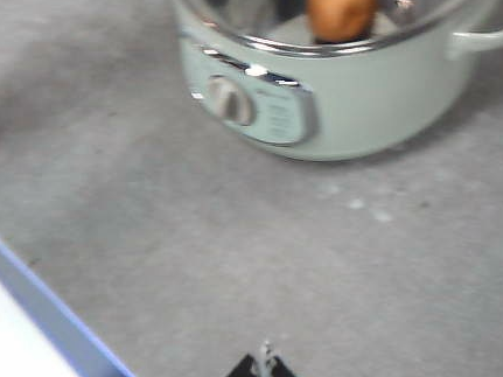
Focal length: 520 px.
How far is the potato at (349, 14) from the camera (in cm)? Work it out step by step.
Physical span ≈ 5.2 cm
Opposite edges: (306, 14), (374, 14)
Span in pixels = 374 − 306 = 68 px
Depth = focal length × physical span / span in pixels = 520 × 5.2 / 68 = 39.8 cm
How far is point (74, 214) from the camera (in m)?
0.46
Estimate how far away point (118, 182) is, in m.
0.47
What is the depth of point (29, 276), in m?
0.44
